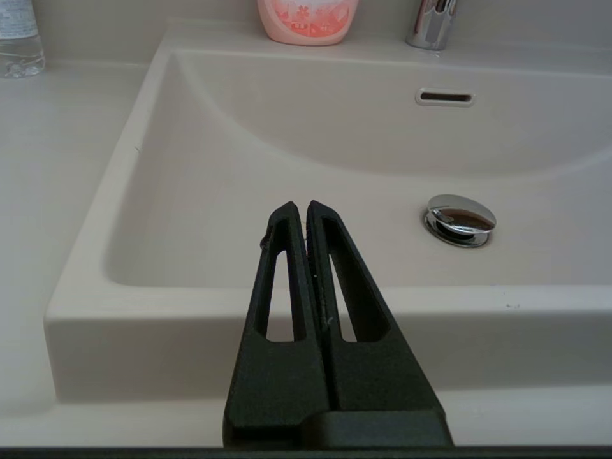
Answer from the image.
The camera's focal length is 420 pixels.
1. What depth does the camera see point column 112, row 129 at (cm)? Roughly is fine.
It's about 36 cm away.
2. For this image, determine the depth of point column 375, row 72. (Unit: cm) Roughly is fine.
44 cm from the camera.
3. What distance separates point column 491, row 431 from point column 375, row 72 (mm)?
It's about 357 mm.
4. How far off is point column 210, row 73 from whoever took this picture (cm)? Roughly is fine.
About 40 cm.
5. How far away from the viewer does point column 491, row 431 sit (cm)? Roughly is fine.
18 cm, roughly.
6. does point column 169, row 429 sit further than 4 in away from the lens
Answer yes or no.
yes
